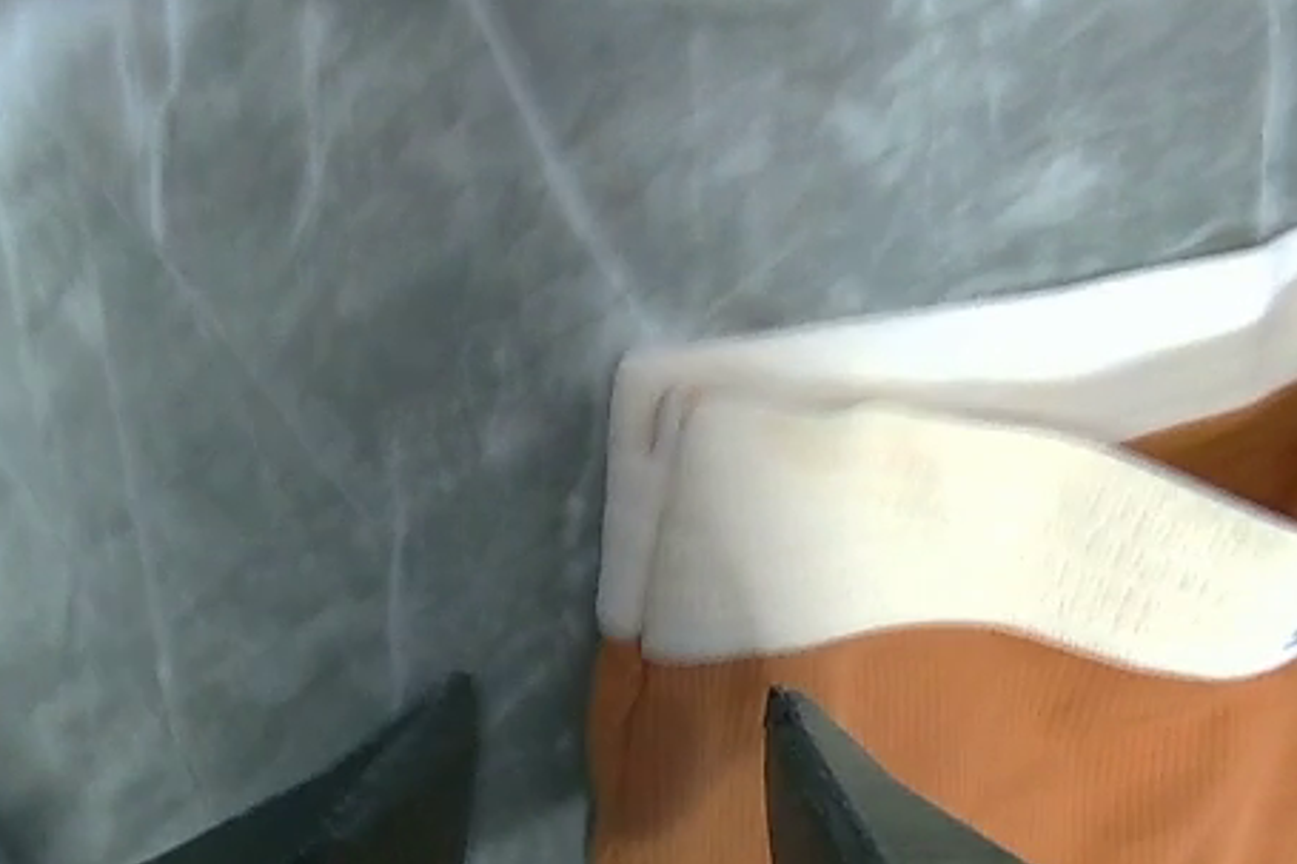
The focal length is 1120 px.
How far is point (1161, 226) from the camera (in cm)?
19.0
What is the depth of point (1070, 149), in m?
0.18
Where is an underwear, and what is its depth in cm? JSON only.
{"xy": [1173, 568], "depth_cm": 17.3}
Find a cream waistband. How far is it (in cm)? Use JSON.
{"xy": [825, 483], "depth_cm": 16.3}
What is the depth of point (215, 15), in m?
0.12
